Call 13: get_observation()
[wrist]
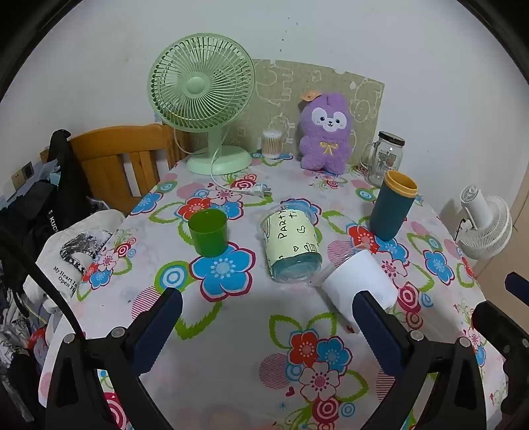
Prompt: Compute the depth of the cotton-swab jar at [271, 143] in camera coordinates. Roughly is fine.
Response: approximately 517 millimeters

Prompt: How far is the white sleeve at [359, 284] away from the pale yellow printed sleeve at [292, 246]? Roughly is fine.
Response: approximately 79 millimeters

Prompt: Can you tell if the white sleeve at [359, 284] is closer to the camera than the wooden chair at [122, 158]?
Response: yes

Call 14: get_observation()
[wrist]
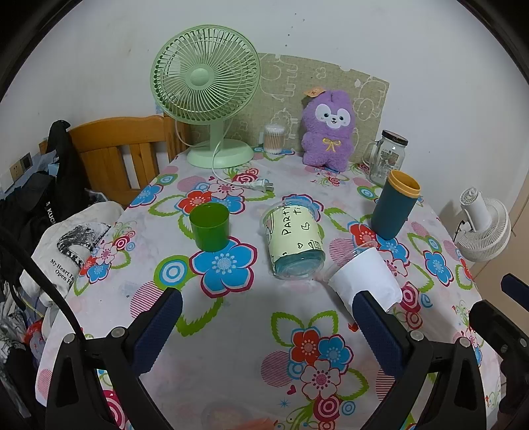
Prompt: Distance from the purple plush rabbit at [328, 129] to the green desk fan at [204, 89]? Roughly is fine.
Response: approximately 298 millimeters

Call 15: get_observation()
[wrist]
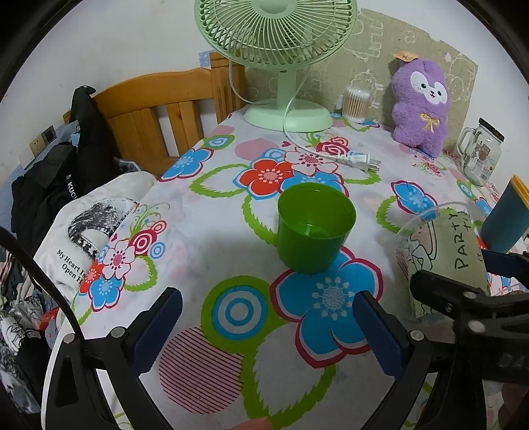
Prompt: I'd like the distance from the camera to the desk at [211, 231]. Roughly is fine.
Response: approximately 175 millimeters

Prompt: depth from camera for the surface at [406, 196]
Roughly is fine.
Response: approximately 207 millimeters

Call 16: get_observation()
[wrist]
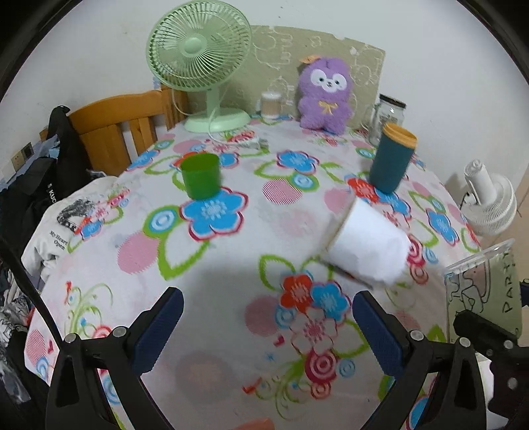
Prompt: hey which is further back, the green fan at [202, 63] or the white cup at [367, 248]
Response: the green fan

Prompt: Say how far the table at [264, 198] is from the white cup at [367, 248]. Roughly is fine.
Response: approximately 153 millimeters

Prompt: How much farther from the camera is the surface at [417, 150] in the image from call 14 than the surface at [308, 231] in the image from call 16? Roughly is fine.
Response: 274 millimeters

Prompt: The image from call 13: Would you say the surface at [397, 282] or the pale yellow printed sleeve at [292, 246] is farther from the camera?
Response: the surface at [397, 282]

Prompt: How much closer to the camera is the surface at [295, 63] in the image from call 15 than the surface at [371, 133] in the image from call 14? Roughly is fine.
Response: 293 millimeters

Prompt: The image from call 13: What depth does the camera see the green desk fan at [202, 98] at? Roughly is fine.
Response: approximately 306 millimeters

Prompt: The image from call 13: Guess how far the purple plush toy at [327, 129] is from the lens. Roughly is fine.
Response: approximately 437 millimeters

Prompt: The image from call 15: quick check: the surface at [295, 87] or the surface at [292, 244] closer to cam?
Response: the surface at [292, 244]

